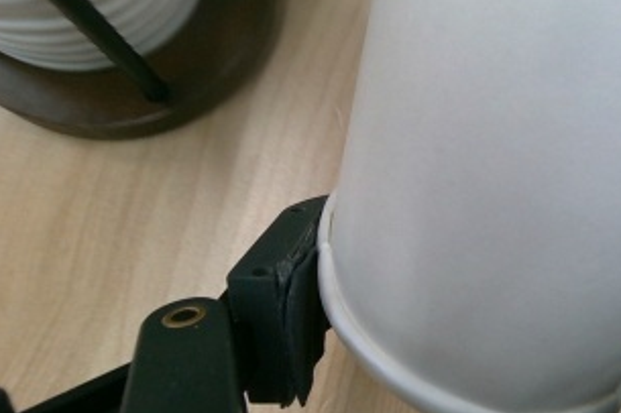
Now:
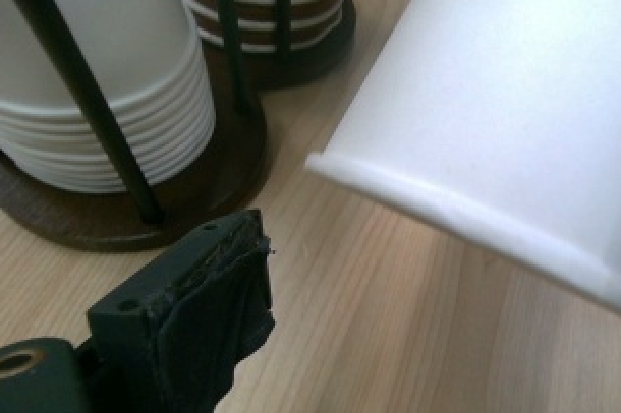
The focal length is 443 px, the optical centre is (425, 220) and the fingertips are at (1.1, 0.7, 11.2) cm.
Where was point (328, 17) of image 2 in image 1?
out of view
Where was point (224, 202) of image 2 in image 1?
[236, 65]
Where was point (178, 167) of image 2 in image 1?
[171, 28]
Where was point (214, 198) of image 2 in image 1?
[223, 61]
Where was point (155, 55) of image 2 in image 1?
out of view
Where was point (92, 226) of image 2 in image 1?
[93, 111]
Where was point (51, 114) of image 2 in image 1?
out of view
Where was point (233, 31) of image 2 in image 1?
out of view
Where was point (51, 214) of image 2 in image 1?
[45, 101]
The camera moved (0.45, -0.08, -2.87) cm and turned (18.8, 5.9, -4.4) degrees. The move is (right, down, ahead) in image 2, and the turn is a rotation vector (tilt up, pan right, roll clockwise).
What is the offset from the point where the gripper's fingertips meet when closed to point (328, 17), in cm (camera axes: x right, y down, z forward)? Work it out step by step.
Same point in image 1: out of view, so can't triangulate
Estimated depth ~ 22.5 cm
Right of the camera = (x - centre x) * depth / focal length = (328 - 425) * 22.5 / 443 = -4.9 cm
Down from the camera = (y - centre y) * depth / focal length = (17 - 220) * 22.5 / 443 = -10.3 cm
Offset = (right, down, depth) - fingertips = (-4.9, -10.3, 22.5) - (1.1, 0.7, 11.2) = (-6.0, -11.0, 11.3) cm
Between the fingers? no
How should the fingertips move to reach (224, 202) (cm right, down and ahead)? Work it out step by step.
Same point in image 1: (236, 65)
Lens distortion: small
With the camera's turn undone = (236, 65) rotated by (-18.8, -5.9, 4.4) degrees = (200, 197)
Parallax in x = 200 - 224 = -24 px
Pixels from centre = 200 - 425 = -225 px
Depth = (focal length * move right - pixels from centre * move ahead) / parallax = (443 * 0.45 - (-225) * (-2.87)) / (-24) = (199.35 - 645.75) / (-24) = -446.4 / (-24) = 18.6 cm
Right of the camera = (x - centre x) * depth / focal length = (224 - 425) * 18.6 / 443 = -8.4 cm
Down from the camera = (y - centre y) * depth / focal length = (202 - 220) * 18.6 / 443 = -0.8 cm
Offset = (right, down, depth) - fingertips = (-8.4, -0.8, 18.6) - (1.1, 0.7, 11.2) = (-9.5, -1.5, 7.4) cm
Between the fingers? no
